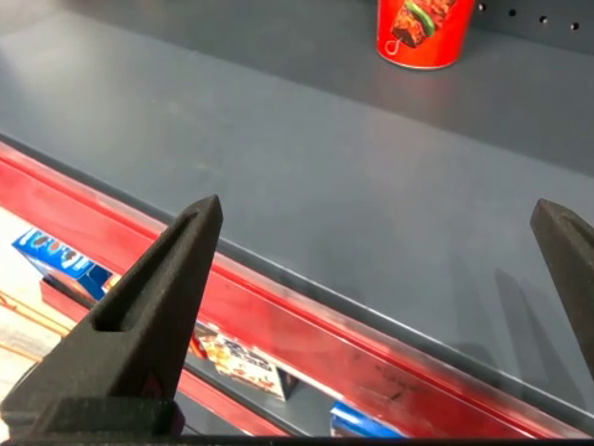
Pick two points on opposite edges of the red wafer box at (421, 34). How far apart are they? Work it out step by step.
Physical span ~ 6.0 cm
Opposite edges: (378, 34), (464, 34)
Span in pixels = 464 - 378 = 86 px
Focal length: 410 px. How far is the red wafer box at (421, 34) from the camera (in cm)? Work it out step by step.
Distance = focal length * physical span / span in pixels = 410 * 6.0 / 86 = 28.6 cm
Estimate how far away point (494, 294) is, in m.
0.174
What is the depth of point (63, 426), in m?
0.058
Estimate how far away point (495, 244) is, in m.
0.191
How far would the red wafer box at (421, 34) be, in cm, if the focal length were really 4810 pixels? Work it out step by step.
Distance = focal length * physical span / span in pixels = 4810 * 6.0 / 86 = 335.6 cm
